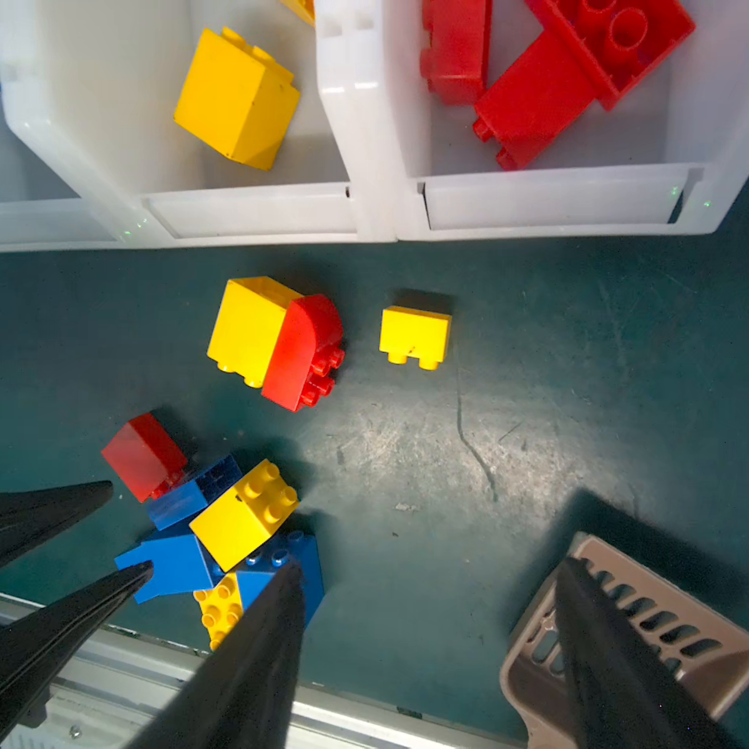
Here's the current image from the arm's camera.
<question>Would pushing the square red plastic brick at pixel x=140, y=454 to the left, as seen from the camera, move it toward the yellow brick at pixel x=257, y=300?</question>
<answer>No</answer>
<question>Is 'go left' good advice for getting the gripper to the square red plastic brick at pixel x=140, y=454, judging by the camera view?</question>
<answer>Yes</answer>
